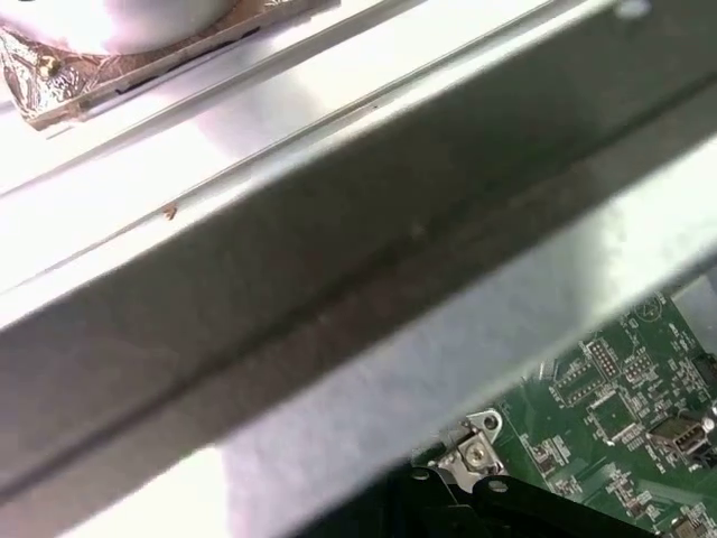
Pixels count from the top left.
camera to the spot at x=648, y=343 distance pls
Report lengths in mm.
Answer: 187 millimetres.
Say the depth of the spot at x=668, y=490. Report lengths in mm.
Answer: 179 millimetres.
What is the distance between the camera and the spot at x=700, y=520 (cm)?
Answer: 17.9 centimetres.
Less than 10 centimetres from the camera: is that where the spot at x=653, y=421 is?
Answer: No.
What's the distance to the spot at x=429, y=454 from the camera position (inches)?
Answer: 6.7 inches.
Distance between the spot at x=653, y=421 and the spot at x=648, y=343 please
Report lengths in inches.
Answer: 1.3 inches.
